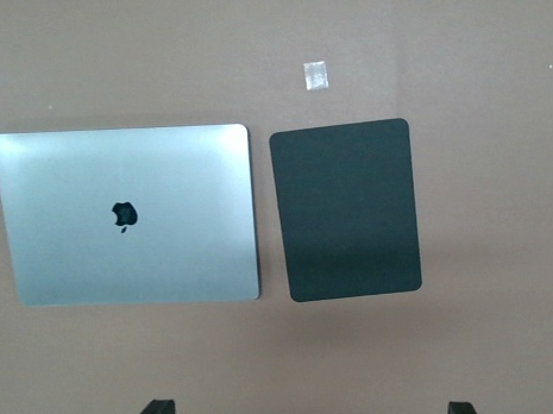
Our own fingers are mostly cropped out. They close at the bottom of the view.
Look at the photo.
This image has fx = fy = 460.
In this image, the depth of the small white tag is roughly 52.2cm.
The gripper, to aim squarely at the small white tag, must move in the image up.
